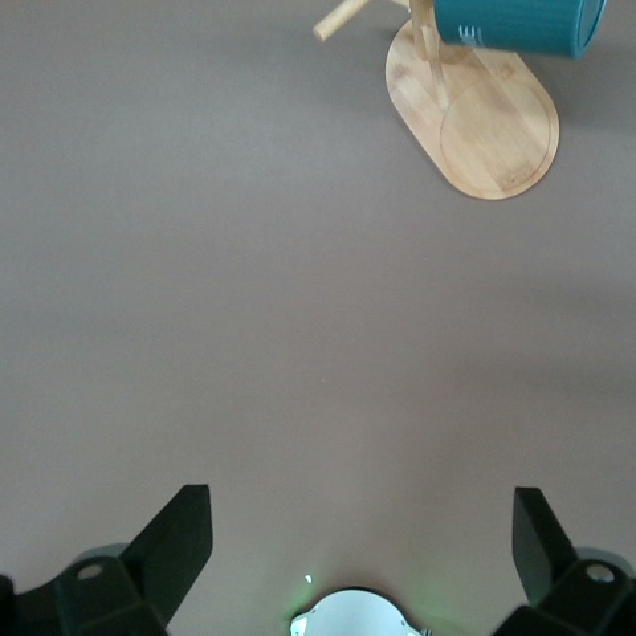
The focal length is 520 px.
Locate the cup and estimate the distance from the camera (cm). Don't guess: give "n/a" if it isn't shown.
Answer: <522, 24>, 32.3 cm
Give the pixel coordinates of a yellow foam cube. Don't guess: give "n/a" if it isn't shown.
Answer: n/a
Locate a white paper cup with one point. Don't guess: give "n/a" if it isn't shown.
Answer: n/a
